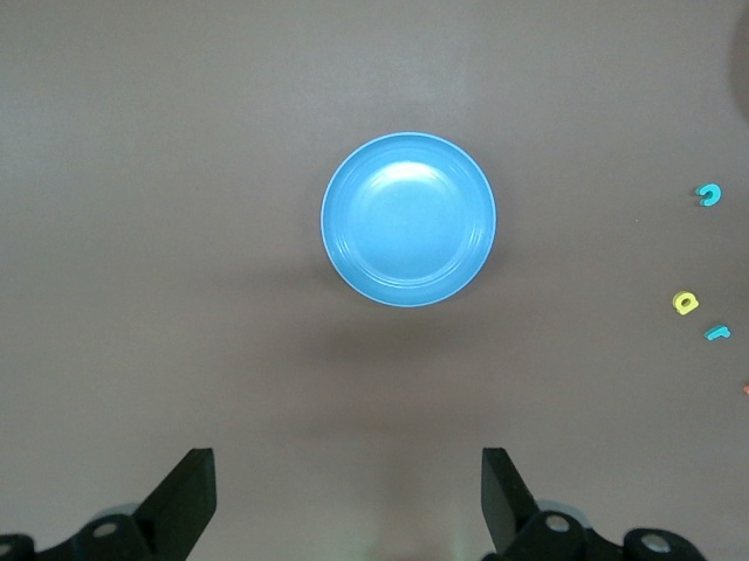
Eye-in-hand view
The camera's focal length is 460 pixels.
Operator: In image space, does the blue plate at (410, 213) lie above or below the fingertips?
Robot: The blue plate at (410, 213) appears above the fingertips in the 2D image.
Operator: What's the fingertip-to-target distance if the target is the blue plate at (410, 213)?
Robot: Distance from the claw tips to the blue plate is estimated at 0.393 m.
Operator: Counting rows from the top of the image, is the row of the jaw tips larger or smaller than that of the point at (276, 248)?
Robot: The row number is larger for the jaw tips.
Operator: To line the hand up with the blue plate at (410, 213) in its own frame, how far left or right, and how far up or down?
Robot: The sideways and vertical offset from the gripper's axis to the blue plate at (410, 213) is 0.047 m right and 0.114 m up.
